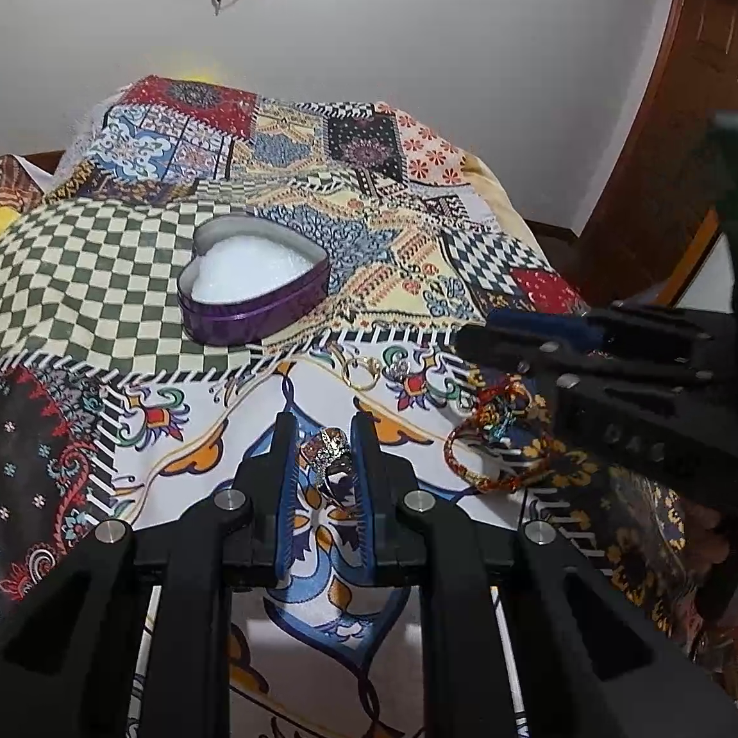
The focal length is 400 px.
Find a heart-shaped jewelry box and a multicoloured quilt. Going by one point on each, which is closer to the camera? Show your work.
Heart-shaped jewelry box: at (242, 322), depth: about 23.1 cm
Multicoloured quilt: at (67, 403), depth: about 17.1 cm
Compare the depths: 17.1 < 23.1
Closer to the camera: multicoloured quilt
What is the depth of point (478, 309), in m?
0.293
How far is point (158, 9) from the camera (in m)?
0.919
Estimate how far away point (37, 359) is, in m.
0.182
